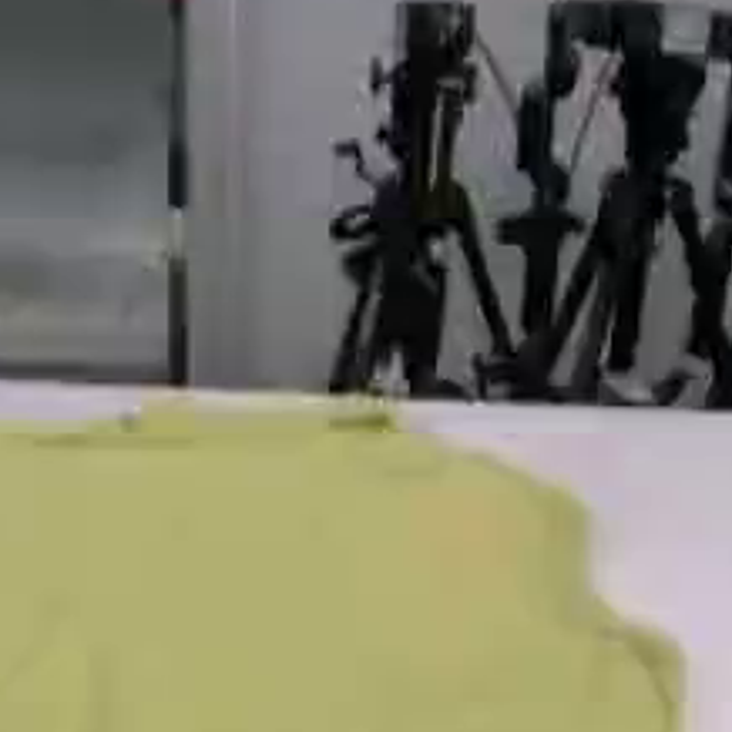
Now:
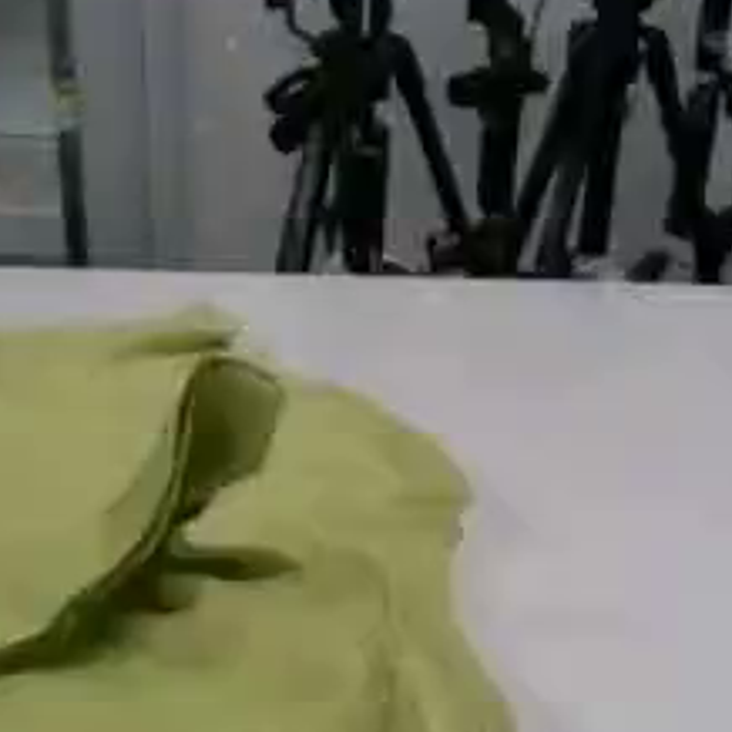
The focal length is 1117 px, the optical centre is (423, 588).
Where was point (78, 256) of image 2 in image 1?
[180, 372]
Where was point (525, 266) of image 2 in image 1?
[559, 380]
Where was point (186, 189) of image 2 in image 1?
[249, 304]
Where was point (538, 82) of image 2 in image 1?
[576, 222]
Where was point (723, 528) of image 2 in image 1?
out of view
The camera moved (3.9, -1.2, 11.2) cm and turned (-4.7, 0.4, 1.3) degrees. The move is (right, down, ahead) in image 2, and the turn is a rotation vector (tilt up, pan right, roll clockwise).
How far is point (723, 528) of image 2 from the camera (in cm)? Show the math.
In image 1: out of view, so can't triangulate
Depth by eye ≈ 36.1 cm
